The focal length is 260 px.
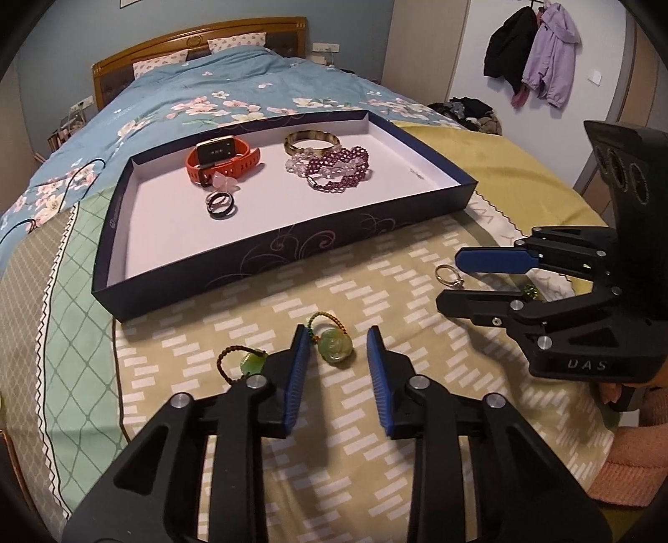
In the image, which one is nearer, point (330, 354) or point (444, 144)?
point (330, 354)

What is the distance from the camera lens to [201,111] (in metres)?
0.472

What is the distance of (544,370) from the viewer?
76mm

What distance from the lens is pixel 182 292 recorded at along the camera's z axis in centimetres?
12.7

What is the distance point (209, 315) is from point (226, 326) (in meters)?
0.013

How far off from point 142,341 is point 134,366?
0.016 metres

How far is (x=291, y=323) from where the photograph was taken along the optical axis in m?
0.133

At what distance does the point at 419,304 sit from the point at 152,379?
6.23 inches

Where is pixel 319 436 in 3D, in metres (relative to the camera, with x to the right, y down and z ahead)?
(-0.008, 0.075, 0.097)

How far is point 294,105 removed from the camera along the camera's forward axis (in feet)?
2.239

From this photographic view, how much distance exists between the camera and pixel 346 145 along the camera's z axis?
275 mm

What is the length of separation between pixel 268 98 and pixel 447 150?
0.672 metres

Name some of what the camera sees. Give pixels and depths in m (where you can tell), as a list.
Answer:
- black ring (221,204)
- green jade pendant (335,346): 0.118 m
- gold bangle (311,141)
- dark blue tray (234,267): 0.135 m
- orange watch (223,161)
- gold stone ring (449,276)

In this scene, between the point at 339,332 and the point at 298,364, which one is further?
the point at 339,332

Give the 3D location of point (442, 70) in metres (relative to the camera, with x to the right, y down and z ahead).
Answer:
(0.831, -1.559, 1.443)

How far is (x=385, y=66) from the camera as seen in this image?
1.965 m

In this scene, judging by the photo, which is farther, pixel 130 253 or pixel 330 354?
pixel 130 253

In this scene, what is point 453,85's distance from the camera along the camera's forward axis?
1.443 meters
